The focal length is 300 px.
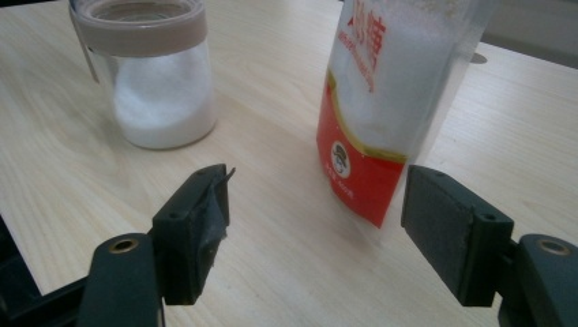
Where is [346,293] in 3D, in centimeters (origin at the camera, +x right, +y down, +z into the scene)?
(3.1, 6.9, 15.6)

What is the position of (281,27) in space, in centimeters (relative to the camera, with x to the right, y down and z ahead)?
(-1.1, -21.3, 46.4)

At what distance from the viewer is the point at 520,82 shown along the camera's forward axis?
1.216ft

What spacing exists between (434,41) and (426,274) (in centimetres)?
12.5

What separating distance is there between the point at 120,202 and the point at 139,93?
0.242ft

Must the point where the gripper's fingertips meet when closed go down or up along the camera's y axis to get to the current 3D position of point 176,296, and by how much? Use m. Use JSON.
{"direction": "down", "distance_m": 0.026}

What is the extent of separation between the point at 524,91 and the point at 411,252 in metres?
0.306

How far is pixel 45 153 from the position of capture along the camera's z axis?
8.73 inches

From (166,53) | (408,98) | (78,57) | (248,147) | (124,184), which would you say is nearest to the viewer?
(408,98)

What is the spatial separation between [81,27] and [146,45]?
42 millimetres

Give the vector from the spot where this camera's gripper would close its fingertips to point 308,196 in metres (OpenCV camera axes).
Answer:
(0.005, 0.017, 0.094)

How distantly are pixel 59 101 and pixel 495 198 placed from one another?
38.2cm

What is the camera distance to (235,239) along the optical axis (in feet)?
0.582

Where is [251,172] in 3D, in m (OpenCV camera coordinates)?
(-0.027, 0.007, 0.221)

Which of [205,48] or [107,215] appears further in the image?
[205,48]

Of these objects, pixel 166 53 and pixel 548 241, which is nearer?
pixel 548 241

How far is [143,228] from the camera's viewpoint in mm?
179

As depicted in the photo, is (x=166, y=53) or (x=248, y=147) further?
(x=248, y=147)

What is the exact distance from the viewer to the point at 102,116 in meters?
0.262

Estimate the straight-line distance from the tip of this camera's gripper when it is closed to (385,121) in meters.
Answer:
0.053

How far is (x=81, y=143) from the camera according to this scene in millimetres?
233

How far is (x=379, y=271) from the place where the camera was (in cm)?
16.7

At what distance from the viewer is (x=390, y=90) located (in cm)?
13.2

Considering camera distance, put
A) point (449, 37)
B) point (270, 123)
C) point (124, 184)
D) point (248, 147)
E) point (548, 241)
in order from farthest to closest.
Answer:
point (270, 123)
point (248, 147)
point (124, 184)
point (449, 37)
point (548, 241)

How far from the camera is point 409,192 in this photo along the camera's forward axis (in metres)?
0.099

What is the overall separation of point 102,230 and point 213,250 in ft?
0.423

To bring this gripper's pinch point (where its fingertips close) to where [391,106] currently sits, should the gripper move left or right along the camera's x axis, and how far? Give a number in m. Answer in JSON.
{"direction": "right", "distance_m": 0.038}
